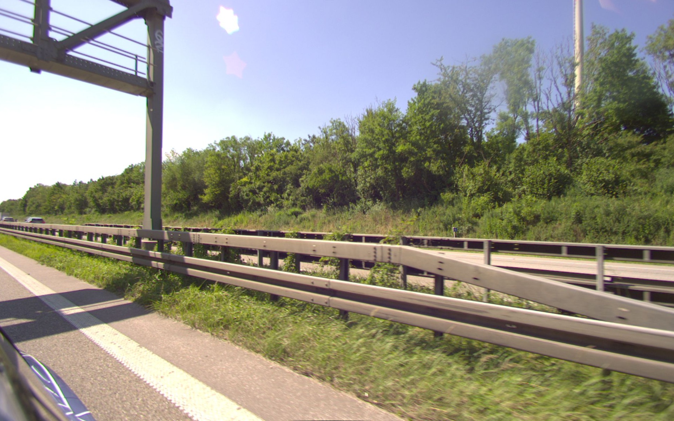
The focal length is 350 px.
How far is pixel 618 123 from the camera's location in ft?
98.5

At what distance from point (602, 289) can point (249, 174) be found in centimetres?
5558

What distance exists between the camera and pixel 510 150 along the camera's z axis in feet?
102

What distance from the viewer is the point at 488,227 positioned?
24.9 m

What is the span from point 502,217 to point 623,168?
8.07 meters

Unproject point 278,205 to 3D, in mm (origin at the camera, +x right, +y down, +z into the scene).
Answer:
(-6702, -458, 44383)

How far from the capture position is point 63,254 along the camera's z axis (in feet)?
37.4

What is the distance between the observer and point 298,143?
66.1 m

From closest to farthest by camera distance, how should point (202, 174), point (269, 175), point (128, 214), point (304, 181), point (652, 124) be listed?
point (652, 124) < point (304, 181) < point (269, 175) < point (202, 174) < point (128, 214)

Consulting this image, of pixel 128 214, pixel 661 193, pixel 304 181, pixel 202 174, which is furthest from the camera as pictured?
pixel 128 214

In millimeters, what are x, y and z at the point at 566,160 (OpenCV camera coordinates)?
(18646, -3729, 27779)

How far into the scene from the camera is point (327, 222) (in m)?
36.2

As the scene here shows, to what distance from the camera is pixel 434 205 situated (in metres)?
32.1

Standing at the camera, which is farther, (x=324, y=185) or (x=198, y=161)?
(x=198, y=161)

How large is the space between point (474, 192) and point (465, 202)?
1626 mm

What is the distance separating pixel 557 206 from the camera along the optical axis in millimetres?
23725

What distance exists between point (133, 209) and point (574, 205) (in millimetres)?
79884

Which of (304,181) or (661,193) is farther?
(304,181)

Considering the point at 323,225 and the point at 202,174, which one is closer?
the point at 323,225

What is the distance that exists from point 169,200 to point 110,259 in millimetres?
59128

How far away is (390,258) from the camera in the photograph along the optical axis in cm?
1539

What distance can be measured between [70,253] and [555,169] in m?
28.9

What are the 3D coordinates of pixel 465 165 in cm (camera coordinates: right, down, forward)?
(1288, -412, 3375)
